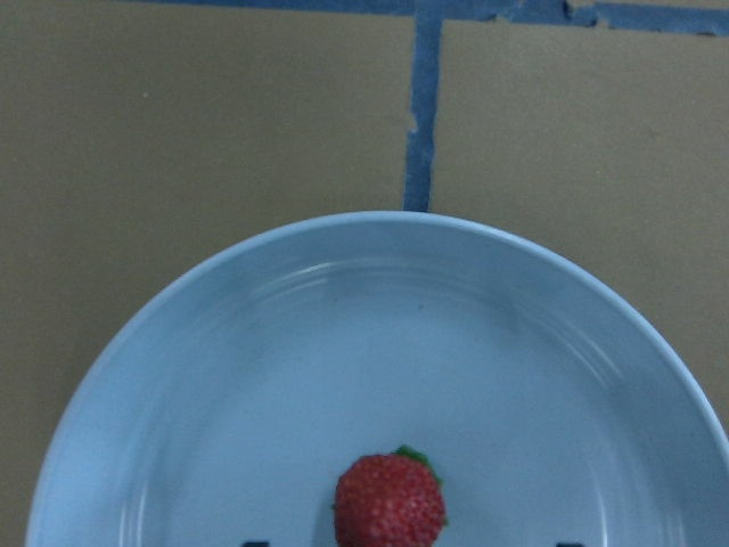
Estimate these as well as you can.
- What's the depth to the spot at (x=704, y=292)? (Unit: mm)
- Its depth is about 172 mm.
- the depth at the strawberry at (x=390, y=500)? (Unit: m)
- Maybe 0.154 m.
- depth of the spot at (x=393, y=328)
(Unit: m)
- Roughly 0.170 m.
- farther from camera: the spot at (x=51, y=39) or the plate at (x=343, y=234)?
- The spot at (x=51, y=39) is more distant.
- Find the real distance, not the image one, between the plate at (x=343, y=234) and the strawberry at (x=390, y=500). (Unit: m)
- Roughly 0.079 m.
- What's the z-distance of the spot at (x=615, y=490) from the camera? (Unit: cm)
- About 16.3 cm from the camera.
